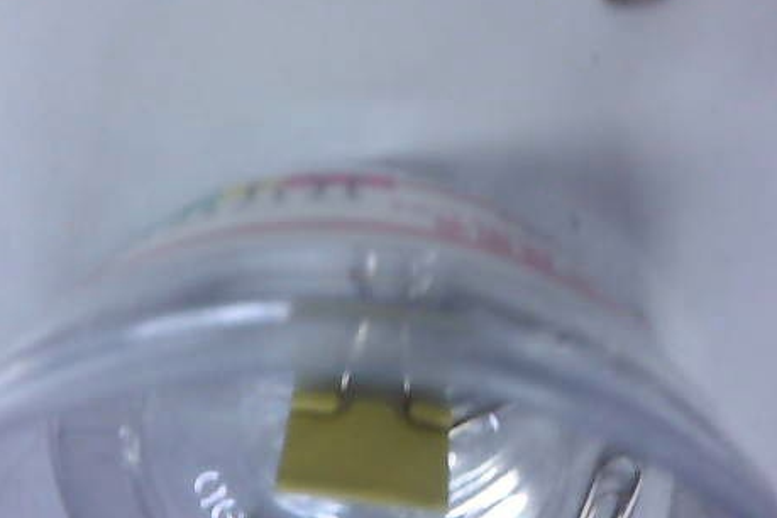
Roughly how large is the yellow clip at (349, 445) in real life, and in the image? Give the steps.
Physical size ≈ 2.4 cm
Opposite edges: (287, 439), (445, 456)
Size in the image = √((445 − 287)² + (456 − 439)²) = 159 px
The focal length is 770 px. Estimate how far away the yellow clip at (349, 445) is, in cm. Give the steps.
Distance from the camera = focal length × physical size / size in the image = 770 × 2.4 / 159 = 11.6 cm
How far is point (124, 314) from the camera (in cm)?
11.9
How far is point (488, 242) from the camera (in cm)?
11.8
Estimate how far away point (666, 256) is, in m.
0.120
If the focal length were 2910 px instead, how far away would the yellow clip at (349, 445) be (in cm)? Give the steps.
Distance from the camera = focal length × physical size / size in the image = 2910 × 2.4 / 159 = 43.9 cm
